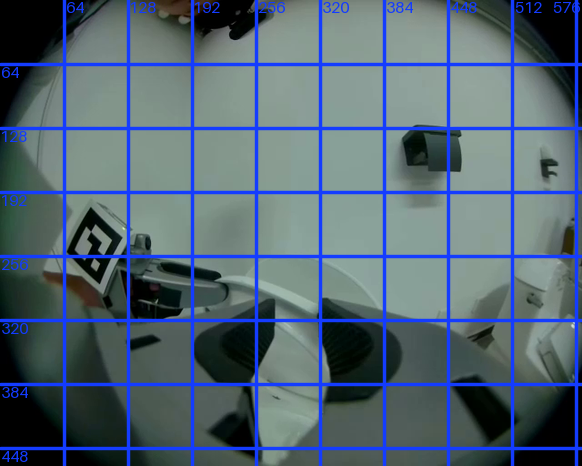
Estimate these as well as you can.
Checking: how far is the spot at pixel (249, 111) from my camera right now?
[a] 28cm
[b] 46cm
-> b
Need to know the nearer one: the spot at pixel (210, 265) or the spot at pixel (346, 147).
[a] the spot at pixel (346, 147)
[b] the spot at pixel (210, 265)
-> a
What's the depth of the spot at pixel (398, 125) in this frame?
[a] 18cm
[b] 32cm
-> b
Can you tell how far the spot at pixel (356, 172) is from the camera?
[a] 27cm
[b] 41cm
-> b
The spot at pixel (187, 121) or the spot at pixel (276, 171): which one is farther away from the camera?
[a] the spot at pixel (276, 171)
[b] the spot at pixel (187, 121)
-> b
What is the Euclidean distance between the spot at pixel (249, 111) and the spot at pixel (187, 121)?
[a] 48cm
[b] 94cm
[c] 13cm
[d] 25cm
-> a
